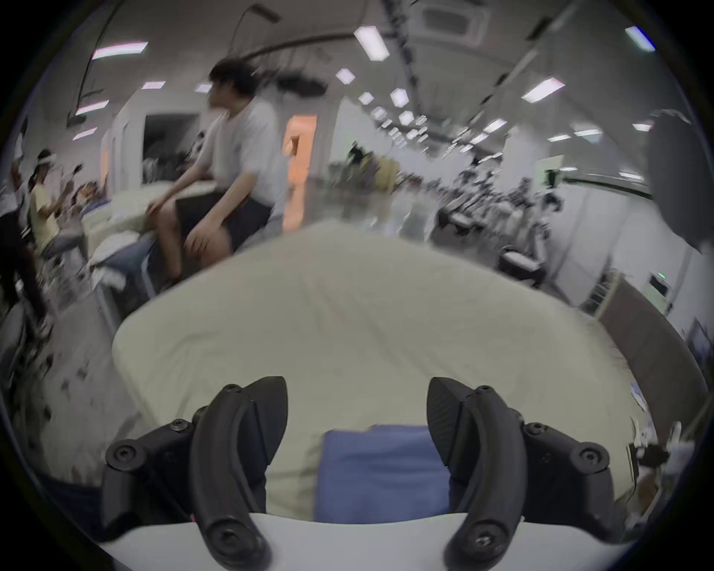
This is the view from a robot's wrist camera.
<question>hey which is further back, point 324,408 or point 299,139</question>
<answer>Point 299,139.</answer>
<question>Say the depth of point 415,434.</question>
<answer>26.0 centimetres.</answer>
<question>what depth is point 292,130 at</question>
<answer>565.4 centimetres.</answer>
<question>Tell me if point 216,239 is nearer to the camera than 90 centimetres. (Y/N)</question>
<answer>Y.</answer>
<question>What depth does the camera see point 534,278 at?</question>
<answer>205.6 centimetres.</answer>
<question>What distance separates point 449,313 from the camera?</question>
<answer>56.9 centimetres.</answer>
